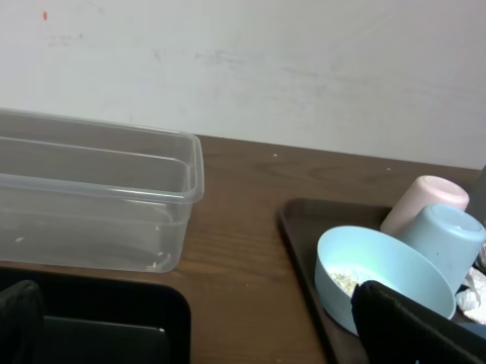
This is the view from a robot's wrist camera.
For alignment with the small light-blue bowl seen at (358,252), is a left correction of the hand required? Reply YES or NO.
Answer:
NO
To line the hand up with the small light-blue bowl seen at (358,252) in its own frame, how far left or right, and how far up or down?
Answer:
right 16.9 cm, then down 14.9 cm
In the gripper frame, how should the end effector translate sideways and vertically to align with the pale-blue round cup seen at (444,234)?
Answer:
right 22.9 cm, then down 10.5 cm
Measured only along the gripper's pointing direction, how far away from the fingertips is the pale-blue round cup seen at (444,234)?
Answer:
18.2 cm
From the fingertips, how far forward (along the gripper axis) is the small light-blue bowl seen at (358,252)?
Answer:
21.2 cm
